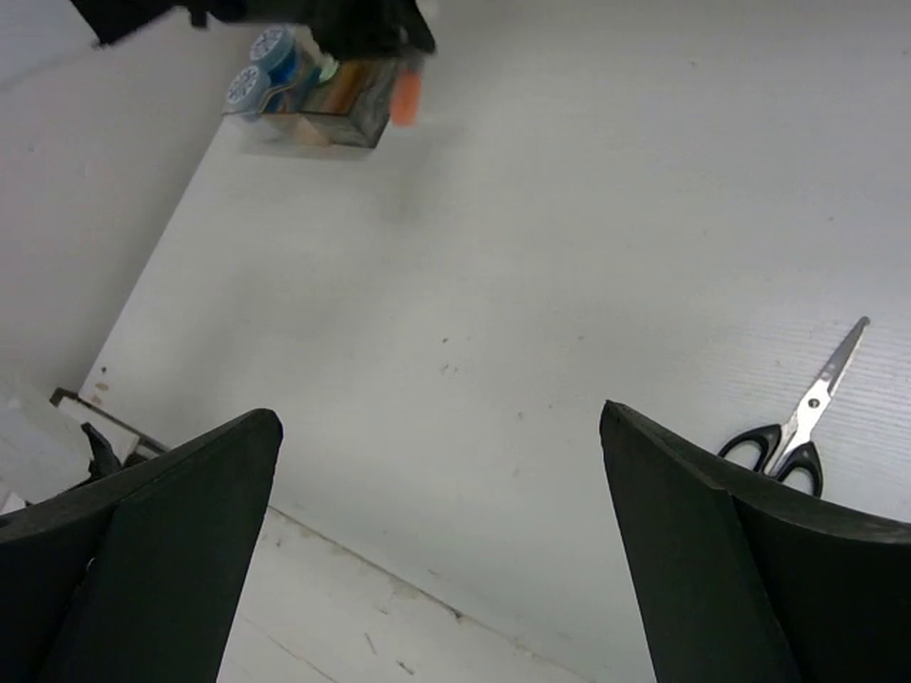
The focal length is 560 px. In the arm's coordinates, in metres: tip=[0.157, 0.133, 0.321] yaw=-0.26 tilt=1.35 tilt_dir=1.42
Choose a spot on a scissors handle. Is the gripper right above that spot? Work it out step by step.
Scissors handle: at (763, 437)
Spot straight below the gripper: (640, 539)
Gap right in the picture ~ 0.092 m
Gap up in the picture ~ 0.060 m
Picture right, in the arm's axes = (cos(yaw), sin(yaw)) = (cos(-0.26), sin(-0.26)) = (0.966, -0.257)
Picture up, in the arm's axes = (-sin(yaw), cos(yaw)) = (0.257, 0.966)
Move = gap right * picture right + gap up * picture up = 0.092 * (0.966, -0.257) + 0.060 * (0.257, 0.966) = (0.104, 0.034) m
Target = tip + move = (0.157, 0.133) + (0.104, 0.034) = (0.261, 0.167) m
Length of the move = sqrt(0.104**2 + 0.034**2) = 0.109 m
Lined up (within 0.02 m)? 0.109 >= 0.02, so no
